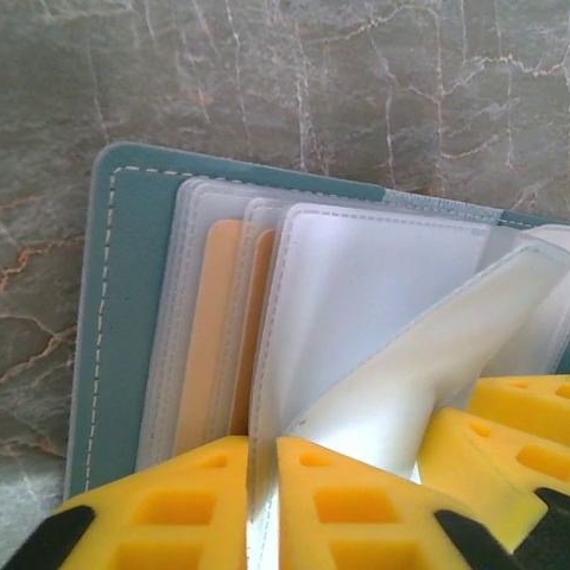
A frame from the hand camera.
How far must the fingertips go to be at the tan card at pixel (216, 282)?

3.8 cm

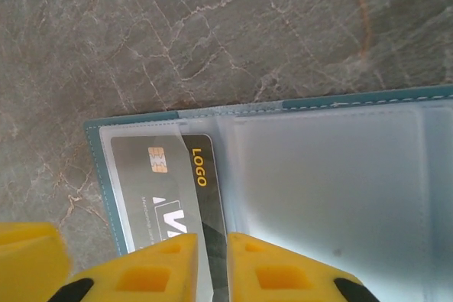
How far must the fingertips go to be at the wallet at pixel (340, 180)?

4.4 cm

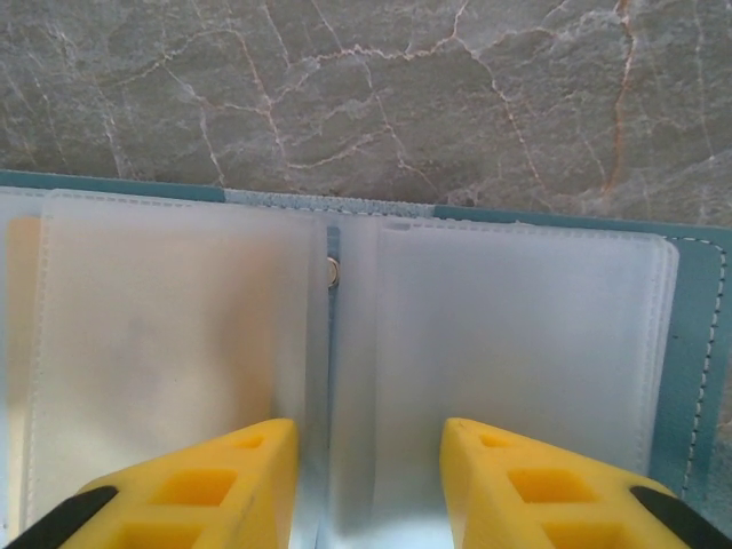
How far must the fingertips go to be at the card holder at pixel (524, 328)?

3.9 cm

